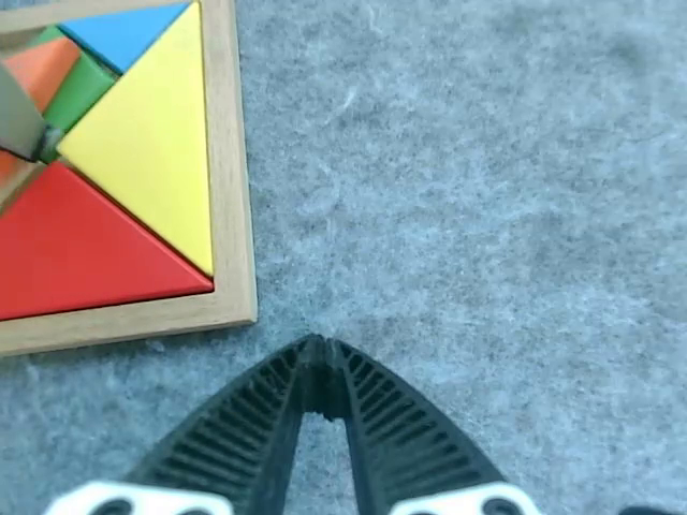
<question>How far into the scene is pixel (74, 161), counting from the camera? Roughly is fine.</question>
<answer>I'd estimate 15 cm.</answer>
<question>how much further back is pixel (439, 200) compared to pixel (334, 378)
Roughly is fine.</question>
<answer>About 3 cm.</answer>
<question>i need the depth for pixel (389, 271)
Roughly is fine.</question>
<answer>I'd say 14 cm.</answer>
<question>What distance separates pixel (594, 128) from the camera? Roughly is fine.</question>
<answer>15 cm from the camera.</answer>
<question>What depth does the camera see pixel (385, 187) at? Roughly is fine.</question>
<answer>Close to 15 cm.</answer>
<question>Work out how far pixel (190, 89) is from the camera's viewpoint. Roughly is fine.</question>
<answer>Its depth is about 15 cm.</answer>
